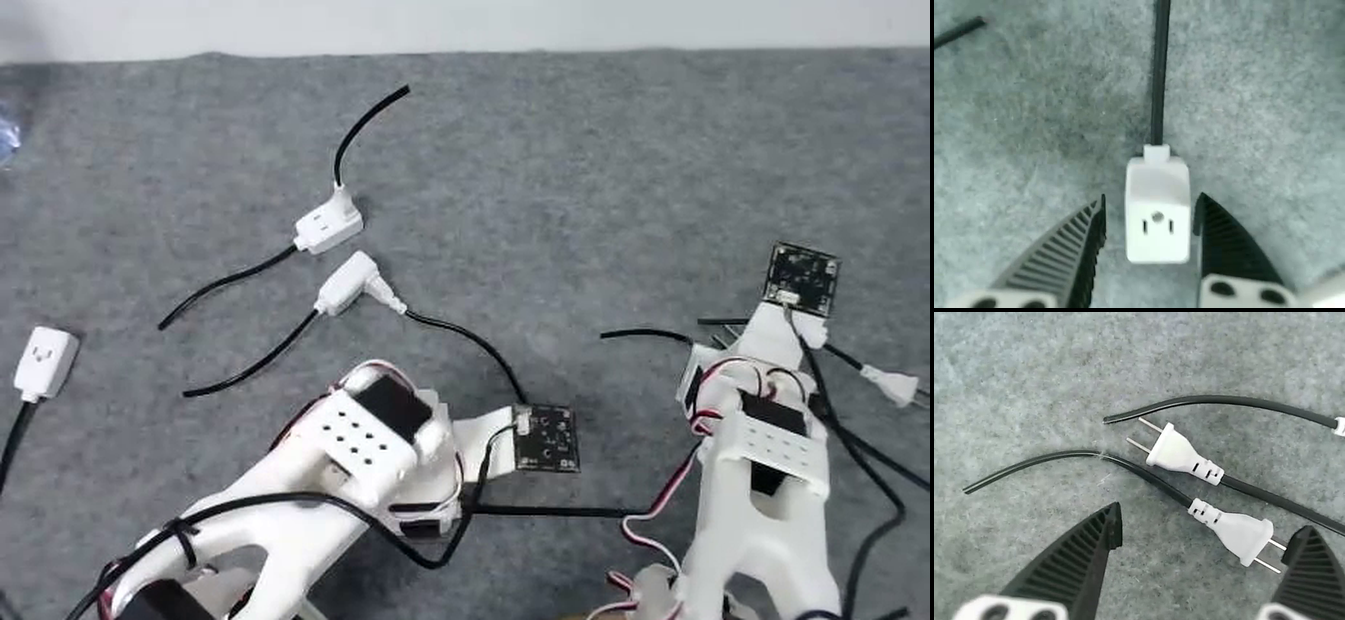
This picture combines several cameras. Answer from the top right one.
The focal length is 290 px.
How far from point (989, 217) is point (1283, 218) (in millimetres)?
158

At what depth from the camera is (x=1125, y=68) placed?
0.424 ft

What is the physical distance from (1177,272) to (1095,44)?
0.13m

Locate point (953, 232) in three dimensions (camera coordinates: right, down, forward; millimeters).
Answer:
(-103, 43, 162)

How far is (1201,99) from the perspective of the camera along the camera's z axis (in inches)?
5.22

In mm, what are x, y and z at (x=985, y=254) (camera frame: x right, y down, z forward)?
(-88, 57, 167)

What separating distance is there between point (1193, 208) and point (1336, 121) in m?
0.08

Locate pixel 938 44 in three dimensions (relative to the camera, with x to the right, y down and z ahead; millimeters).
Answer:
(-88, -49, 127)

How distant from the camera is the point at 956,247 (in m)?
0.17

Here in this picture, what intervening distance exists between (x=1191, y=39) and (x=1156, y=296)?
0.14 m

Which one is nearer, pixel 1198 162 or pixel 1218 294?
pixel 1218 294

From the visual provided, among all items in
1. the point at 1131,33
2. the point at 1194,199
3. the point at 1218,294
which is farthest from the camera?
the point at 1194,199

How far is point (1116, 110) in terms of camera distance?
0.446 ft

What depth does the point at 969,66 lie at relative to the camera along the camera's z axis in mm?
132

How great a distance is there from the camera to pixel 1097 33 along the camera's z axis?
12.5 centimetres

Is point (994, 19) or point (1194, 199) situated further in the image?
point (1194, 199)

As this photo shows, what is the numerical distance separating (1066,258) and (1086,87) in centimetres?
7.7

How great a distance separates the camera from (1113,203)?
153 mm

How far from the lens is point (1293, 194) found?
14.8 cm

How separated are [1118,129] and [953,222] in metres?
0.11

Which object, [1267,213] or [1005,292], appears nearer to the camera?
[1005,292]

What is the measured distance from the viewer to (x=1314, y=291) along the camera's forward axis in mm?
166

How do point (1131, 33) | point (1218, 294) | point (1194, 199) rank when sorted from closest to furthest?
point (1218, 294)
point (1131, 33)
point (1194, 199)
